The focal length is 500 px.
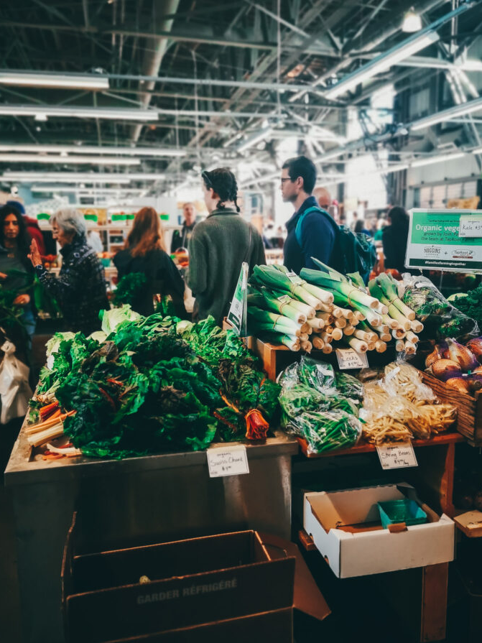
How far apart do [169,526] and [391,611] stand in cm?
113

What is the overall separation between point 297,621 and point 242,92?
10308 mm

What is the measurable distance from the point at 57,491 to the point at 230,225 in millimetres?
1806

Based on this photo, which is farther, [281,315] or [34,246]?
[34,246]

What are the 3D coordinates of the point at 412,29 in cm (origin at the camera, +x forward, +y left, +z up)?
(577, -199, 339)

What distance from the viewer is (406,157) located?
49.4 ft

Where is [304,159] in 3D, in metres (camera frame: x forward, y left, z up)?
(2.99, -0.38, 0.97)

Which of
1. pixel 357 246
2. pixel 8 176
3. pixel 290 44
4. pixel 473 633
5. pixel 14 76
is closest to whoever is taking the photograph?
pixel 473 633

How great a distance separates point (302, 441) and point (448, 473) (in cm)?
63

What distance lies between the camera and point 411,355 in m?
2.13

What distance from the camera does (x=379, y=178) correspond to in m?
16.8

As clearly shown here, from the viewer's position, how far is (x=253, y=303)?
7.52 ft

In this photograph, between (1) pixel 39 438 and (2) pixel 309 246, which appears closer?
(1) pixel 39 438

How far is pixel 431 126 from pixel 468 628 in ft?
45.2

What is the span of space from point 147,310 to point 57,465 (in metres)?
2.44

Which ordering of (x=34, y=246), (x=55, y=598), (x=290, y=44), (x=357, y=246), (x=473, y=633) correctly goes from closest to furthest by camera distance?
(x=55, y=598) → (x=473, y=633) → (x=357, y=246) → (x=34, y=246) → (x=290, y=44)

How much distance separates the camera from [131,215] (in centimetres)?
796

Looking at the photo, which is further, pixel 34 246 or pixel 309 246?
pixel 34 246

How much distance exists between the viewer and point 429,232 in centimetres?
255

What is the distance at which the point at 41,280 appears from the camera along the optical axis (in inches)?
144

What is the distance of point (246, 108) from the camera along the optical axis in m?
14.5

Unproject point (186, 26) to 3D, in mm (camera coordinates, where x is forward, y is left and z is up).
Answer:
(8151, 888, 4801)

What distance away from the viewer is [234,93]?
11179 mm
